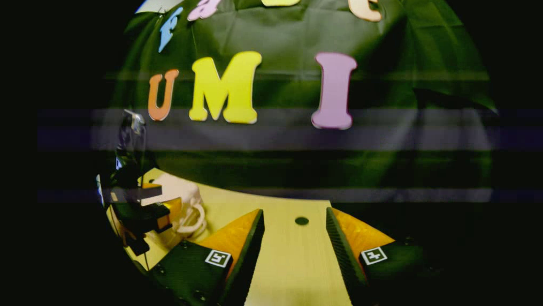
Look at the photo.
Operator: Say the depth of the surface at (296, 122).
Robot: Looks like 65.8 cm.
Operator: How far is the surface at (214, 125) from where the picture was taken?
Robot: Roughly 74.7 cm from the viewpoint.
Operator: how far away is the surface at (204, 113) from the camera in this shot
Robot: That's 74.5 cm.
